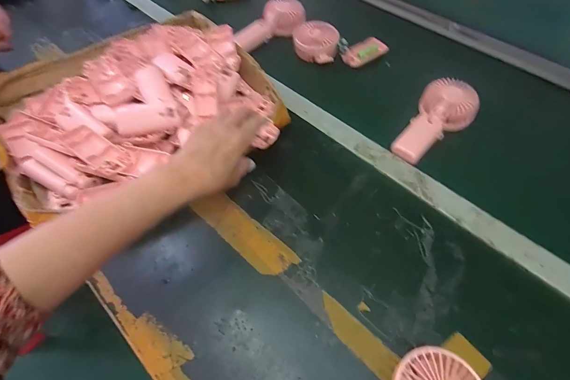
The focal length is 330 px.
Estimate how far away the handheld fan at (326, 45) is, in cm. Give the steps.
Edges: (292, 33), (388, 51)
True span ≈ 19.7 cm
Apparent span = sqrt((388 - 292)^2 + (51 - 33)^2) = 98 px
Depth = focal length * true span / apparent span = 330 * 19.7 / 98 = 66.3 cm
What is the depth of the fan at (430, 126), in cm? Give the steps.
Edges: (462, 80), (412, 164)
True span ≈ 15.7 cm
Apparent span = sqrt((462 - 412)^2 + (164 - 80)^2) = 98 px
Depth = focal length * true span / apparent span = 330 * 15.7 / 98 = 52.9 cm
